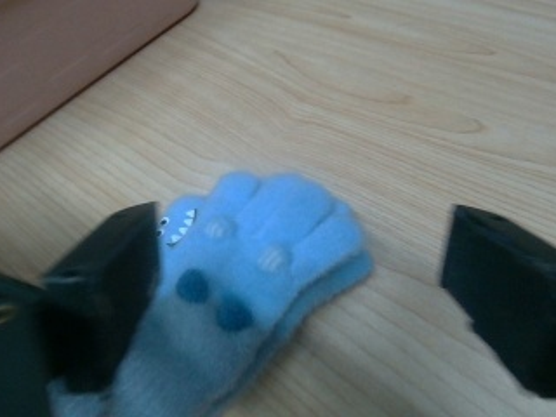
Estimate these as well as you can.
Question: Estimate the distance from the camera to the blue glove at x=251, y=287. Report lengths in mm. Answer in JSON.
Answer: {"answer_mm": 144}

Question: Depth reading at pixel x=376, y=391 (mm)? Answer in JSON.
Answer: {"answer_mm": 140}

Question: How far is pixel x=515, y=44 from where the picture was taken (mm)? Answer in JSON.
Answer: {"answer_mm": 236}

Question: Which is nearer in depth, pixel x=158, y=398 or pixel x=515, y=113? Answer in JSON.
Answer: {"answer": "pixel x=158, y=398"}

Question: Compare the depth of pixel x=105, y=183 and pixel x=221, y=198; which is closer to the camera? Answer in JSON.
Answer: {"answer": "pixel x=221, y=198"}

